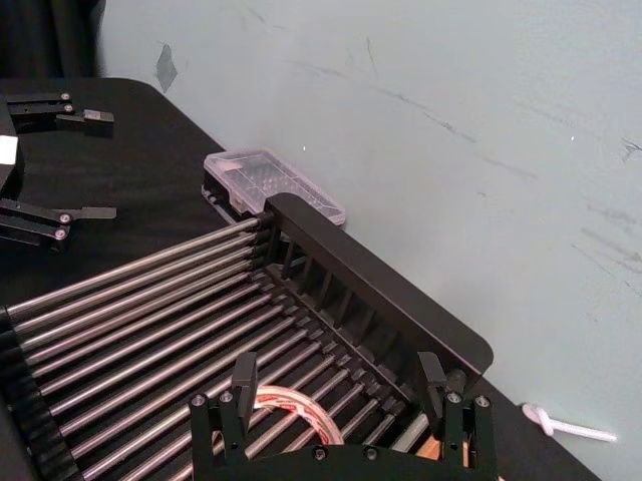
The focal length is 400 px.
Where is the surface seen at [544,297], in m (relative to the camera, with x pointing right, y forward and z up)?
(0.173, 0.308, -0.040)

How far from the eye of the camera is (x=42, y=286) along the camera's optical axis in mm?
324

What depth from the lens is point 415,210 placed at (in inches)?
14.75

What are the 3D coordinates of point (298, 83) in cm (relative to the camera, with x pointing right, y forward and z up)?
(-2.9, 44.5, 18.4)

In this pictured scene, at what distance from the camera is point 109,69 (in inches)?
33.36

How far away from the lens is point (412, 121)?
13.82 inches

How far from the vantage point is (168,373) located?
0.278 meters

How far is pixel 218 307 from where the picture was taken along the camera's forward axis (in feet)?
1.096

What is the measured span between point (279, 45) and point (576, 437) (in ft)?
1.588

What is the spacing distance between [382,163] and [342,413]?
0.757 ft

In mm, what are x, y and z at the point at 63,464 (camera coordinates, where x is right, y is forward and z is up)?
(-145, 219, -122)

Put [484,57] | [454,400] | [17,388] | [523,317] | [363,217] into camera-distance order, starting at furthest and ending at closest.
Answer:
[363,217] > [523,317] > [484,57] > [17,388] > [454,400]

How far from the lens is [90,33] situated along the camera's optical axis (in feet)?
2.784

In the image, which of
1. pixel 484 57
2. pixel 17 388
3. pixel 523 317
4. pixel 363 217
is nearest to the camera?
pixel 17 388

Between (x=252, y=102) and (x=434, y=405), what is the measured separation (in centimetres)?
46.1

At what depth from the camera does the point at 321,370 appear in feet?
1.016

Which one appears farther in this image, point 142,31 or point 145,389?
point 142,31

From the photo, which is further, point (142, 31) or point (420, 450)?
point (142, 31)

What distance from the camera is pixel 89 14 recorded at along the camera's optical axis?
0.817 meters

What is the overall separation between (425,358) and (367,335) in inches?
5.90

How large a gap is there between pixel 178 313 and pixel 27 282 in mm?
127

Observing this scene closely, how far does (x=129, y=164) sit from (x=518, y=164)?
438 mm

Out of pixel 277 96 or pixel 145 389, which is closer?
pixel 145 389
